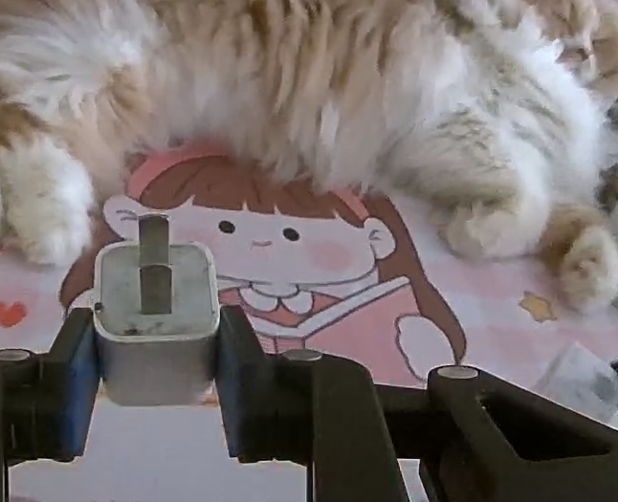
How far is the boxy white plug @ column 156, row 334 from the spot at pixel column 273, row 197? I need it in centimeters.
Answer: Straight line: 30.8 cm.
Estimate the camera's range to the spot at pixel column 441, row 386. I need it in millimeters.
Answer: About 97 mm.
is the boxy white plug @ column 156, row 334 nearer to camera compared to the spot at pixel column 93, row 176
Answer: yes
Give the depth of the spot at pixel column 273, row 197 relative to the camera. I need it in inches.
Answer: Around 16.6 in.
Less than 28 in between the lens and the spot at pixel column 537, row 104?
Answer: yes
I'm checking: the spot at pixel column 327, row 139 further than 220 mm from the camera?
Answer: yes
